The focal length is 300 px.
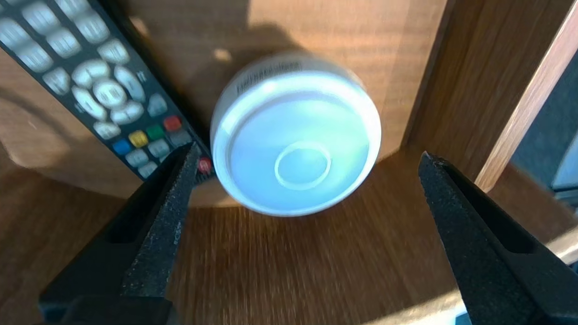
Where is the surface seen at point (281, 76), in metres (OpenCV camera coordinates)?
(-0.003, -0.034, 0.120)

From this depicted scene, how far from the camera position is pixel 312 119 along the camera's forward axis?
12.7cm

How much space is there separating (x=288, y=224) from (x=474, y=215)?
0.440 feet

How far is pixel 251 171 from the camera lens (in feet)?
0.45

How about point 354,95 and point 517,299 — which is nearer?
point 517,299

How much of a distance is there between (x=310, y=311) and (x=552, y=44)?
0.16 m

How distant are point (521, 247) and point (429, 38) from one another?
137 mm

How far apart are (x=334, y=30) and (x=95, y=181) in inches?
6.90

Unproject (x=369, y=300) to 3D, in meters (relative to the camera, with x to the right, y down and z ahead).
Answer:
(0.042, 0.072, 0.156)

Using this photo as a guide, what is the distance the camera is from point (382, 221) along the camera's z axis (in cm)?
18.7

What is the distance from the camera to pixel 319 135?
0.433 feet

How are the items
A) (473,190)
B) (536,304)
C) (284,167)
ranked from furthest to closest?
(284,167) > (473,190) > (536,304)

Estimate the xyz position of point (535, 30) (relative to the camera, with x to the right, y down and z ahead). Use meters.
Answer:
(0.101, -0.054, 0.125)

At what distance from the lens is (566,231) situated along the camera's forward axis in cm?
13.3

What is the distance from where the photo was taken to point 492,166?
0.509ft

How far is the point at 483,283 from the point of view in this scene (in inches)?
3.18

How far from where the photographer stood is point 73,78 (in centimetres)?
13.8

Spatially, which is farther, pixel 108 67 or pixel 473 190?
pixel 108 67

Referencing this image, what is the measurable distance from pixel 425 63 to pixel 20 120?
23.5cm

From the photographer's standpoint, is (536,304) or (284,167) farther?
(284,167)

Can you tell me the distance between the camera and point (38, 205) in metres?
0.17

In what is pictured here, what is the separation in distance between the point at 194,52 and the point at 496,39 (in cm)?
14.8

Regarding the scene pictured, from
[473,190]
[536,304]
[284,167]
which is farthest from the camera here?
[284,167]
